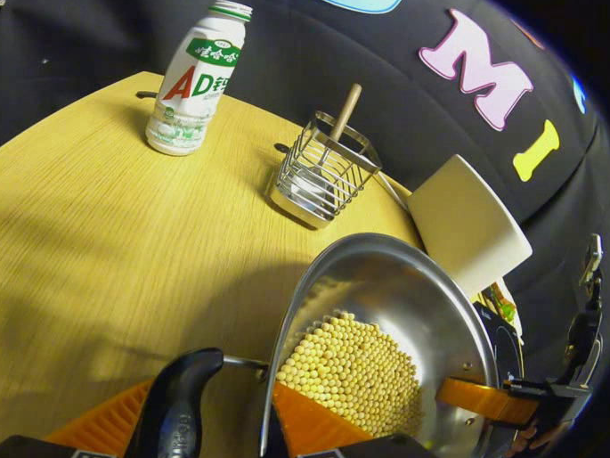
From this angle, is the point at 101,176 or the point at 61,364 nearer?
the point at 61,364

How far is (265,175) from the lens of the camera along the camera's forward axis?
335 millimetres

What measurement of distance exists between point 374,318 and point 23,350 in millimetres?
265

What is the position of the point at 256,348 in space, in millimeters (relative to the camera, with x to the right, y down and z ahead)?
(-28, 89, 171)

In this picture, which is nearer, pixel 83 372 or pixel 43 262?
pixel 83 372

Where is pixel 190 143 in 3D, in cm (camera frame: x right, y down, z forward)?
(-10.9, -10.2, 26.1)

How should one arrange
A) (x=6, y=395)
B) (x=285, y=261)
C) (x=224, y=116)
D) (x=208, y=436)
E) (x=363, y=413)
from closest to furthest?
1. (x=6, y=395)
2. (x=208, y=436)
3. (x=363, y=413)
4. (x=285, y=261)
5. (x=224, y=116)

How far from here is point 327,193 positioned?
0.983 feet

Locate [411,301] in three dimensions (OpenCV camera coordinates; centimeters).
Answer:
(10.7, 7.2, 25.2)

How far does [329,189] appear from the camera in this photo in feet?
1.04

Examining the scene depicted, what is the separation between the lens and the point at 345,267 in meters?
0.21

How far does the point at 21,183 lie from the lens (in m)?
0.13

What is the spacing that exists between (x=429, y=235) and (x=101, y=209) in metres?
0.47

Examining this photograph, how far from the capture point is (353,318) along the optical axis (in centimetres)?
23.3

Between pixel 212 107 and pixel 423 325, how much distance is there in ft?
1.04

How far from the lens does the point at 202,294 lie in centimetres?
17.4

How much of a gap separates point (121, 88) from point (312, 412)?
0.49 meters

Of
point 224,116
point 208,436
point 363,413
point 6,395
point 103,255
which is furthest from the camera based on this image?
point 224,116

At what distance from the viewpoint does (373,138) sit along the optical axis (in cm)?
63.7

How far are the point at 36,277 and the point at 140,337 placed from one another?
7.7 cm

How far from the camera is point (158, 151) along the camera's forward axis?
256 millimetres

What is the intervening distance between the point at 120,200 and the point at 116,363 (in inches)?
5.58

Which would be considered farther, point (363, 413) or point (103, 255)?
point (363, 413)
